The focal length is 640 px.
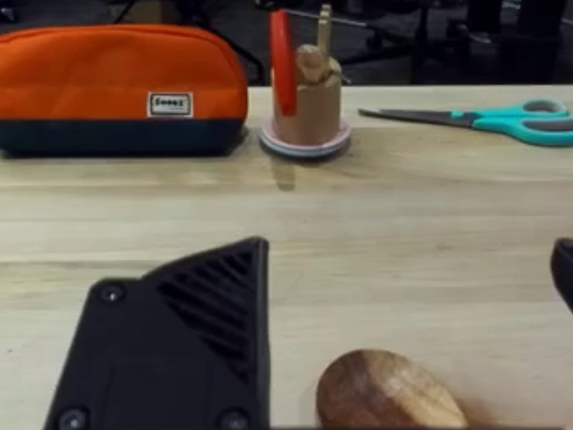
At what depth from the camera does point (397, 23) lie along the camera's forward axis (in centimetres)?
310.6

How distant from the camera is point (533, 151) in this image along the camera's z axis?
0.566 m

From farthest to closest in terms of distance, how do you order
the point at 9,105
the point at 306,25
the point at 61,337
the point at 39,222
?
the point at 306,25 > the point at 9,105 > the point at 39,222 > the point at 61,337

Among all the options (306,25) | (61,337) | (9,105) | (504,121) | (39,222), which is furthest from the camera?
(306,25)

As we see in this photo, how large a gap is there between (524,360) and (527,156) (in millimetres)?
236

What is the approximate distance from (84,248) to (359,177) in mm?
224

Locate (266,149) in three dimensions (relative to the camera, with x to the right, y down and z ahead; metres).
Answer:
(-0.018, -0.057, 0.561)

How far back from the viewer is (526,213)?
0.494 metres

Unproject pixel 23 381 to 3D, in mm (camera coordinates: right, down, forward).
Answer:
(-147, 93, 359)

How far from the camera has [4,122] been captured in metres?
0.526

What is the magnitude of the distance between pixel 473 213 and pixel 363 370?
0.626 feet

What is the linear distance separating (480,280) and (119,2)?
2097 mm

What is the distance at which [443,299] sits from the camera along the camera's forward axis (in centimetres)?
41.7

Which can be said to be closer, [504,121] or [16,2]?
[504,121]

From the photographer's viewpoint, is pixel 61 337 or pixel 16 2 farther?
pixel 16 2

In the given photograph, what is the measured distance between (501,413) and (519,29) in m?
1.534

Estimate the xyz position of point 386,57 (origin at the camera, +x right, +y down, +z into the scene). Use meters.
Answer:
(0.418, -0.661, 2.699)

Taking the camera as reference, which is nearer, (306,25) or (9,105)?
(9,105)

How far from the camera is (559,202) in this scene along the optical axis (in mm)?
506

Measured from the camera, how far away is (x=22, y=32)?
51.7cm

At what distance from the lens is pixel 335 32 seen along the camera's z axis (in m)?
3.124

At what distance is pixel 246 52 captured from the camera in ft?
9.295

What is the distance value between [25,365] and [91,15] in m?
3.221
